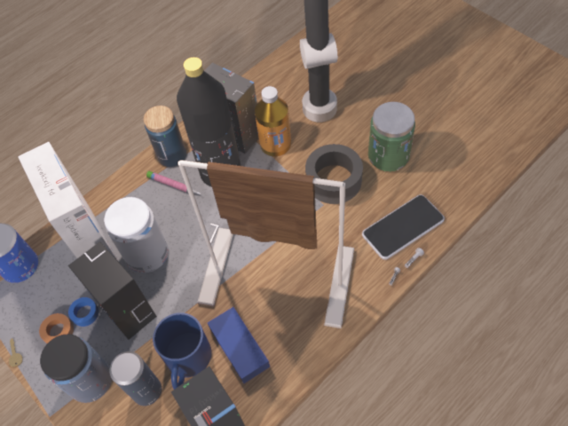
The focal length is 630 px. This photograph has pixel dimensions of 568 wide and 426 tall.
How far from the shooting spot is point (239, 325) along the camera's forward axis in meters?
1.11

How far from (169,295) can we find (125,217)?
178 millimetres

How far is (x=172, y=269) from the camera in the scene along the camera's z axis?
47.69 inches

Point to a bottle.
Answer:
(207, 118)

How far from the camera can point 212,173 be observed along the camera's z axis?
2.990 feet

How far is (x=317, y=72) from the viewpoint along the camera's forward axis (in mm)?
1261

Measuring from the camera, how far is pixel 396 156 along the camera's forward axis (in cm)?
124.6

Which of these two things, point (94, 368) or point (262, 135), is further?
point (262, 135)

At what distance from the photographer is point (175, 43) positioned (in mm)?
2635

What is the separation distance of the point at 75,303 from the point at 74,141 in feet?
4.49

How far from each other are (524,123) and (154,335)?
0.87m

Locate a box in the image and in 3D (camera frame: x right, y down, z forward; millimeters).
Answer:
[114, 289], at (-273, 123, 1016)

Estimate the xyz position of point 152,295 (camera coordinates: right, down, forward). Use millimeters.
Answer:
(-247, 154, 1186)

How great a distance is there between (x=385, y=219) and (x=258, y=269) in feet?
0.87

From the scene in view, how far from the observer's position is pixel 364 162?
51.63 inches

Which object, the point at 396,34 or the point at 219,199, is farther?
the point at 396,34

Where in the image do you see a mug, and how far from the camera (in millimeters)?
(179,344), 1128 millimeters

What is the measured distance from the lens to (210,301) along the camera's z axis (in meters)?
1.16

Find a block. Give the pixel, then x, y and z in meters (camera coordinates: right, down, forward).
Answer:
(239, 344), at (-0.077, 0.227, 1.093)

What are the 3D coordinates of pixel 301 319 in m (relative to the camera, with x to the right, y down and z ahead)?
(0.031, 0.191, 1.143)
